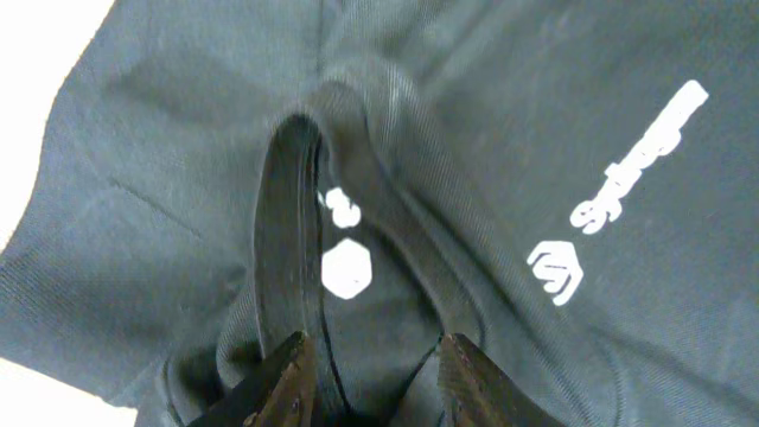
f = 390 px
In the left-right direction, how far is the garment located at column 463, row 107 from the fingers?
[A] 3cm to the left
[B] 3cm to the right
[B]

What distance separates the garment located at column 463, row 107 from the camera?
[A] 28cm
[B] 14cm
[C] 7cm
[B]

